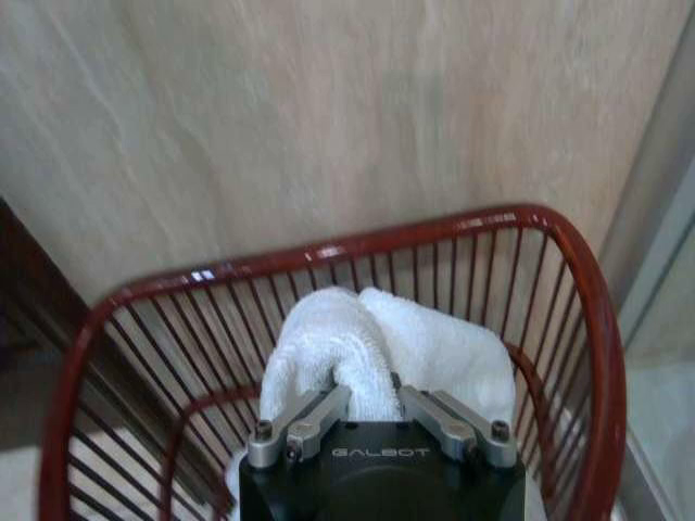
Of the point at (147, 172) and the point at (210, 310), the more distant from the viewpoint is the point at (210, 310).
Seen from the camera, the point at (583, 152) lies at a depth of 268 mm.
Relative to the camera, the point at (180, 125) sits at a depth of 240 mm.
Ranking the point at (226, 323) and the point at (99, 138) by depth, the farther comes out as the point at (226, 323).
